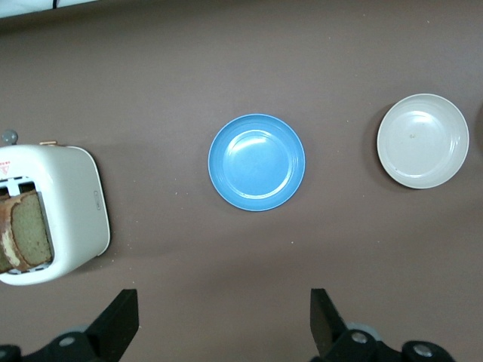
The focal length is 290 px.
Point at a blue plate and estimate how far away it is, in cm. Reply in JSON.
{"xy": [257, 156], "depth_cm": 61.3}
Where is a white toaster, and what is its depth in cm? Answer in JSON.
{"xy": [63, 173], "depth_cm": 48.0}
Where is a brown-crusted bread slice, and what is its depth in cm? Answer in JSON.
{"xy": [24, 243], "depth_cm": 40.8}
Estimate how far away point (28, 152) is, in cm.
44.9
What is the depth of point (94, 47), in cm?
59.3
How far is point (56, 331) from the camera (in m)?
0.63
